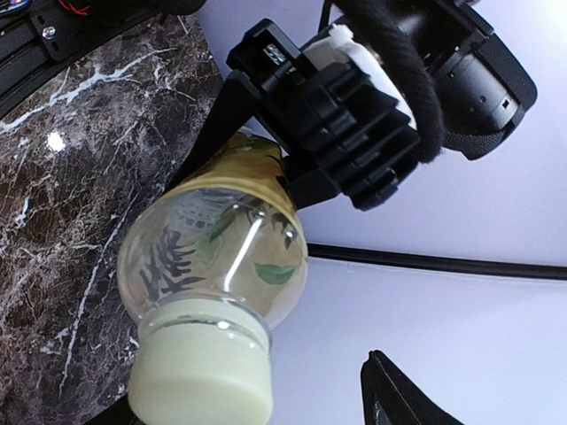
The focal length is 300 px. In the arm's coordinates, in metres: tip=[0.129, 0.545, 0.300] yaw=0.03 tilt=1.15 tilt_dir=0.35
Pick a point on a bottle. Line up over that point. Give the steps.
Bottle: pixel (213, 257)
Where the gripper would land: (11, 250)
Error right in the picture: about -0.020 m (as if seen from straight overhead; perspective puts the point's pixel right of the landing spot)
Error up in the picture: about 0.044 m (as if seen from straight overhead; perspective puts the point's pixel below the landing spot)
Picture right, in the arm's axes = (cos(yaw), sin(yaw)) = (cos(0.03), sin(0.03)) = (1.000, 0.030)
Picture up, in the arm's axes = (-sin(yaw), cos(yaw)) = (-0.030, 1.000)
Move = error right * picture right + error up * picture up = -0.020 * (1.000, 0.030) + 0.044 * (-0.030, 1.000) = (-0.021, 0.043) m
New position = tip + move = (0.129, 0.545) + (-0.021, 0.043) = (0.108, 0.588) m
Distance to move = sqrt((-0.021)^2 + 0.043^2) = 0.048 m
Lined up before moving (within 0.02 m)? 0.048 >= 0.02, so no
